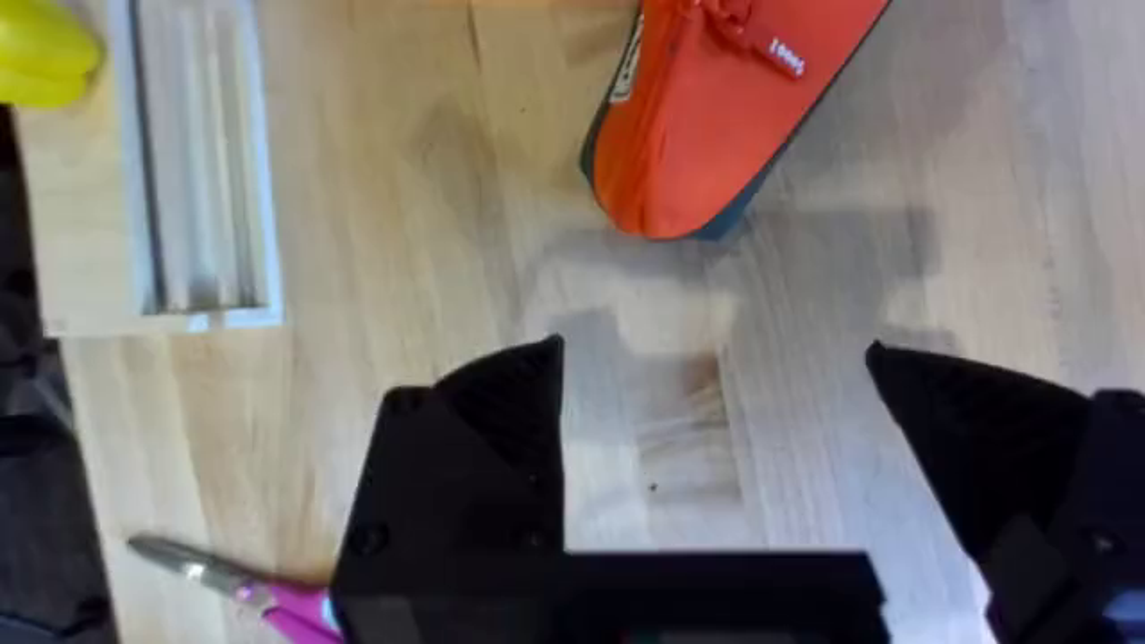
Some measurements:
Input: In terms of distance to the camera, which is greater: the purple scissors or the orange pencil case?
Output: Of the two, the purple scissors and the orange pencil case, the farther is the purple scissors.
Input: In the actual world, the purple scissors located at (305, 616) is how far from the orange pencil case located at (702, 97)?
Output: The estimated distance from the orange pencil case located at (702, 97) to the purple scissors located at (305, 616) is 34.1 cm.
